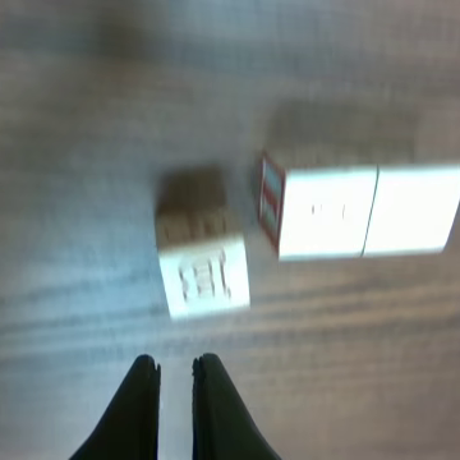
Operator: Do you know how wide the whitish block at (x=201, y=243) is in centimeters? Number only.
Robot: 2.9
